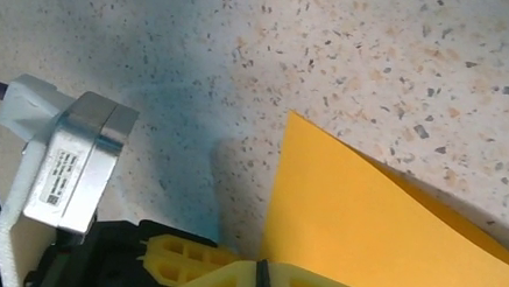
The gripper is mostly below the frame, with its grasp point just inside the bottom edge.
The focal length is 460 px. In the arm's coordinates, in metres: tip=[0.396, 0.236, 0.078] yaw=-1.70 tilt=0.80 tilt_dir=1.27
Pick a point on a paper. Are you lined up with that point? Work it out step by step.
Paper: pixel (352, 223)
Going straight down, the gripper lands at: (424, 174)
Error right in the image: about -0.025 m
Error up in the image: about -0.028 m
Image right, in the arm's axes = (cos(yaw), sin(yaw)) = (cos(-1.70), sin(-1.70)) = (-0.129, -0.992)
Image up, in the arm's axes = (-sin(yaw), cos(yaw)) = (0.992, -0.129)
Move = error right * image right + error up * image up = -0.025 * (-0.129, -0.992) + (-0.028) * (0.992, -0.129) = (-0.025, 0.028) m
New position = tip + move = (0.396, 0.236) + (-0.025, 0.028) = (0.371, 0.264) m
Distance to move = sqrt((-0.025)^2 + 0.028^2) = 0.038 m
Lined up (within 0.02 m)? 0.038 >= 0.02, so no
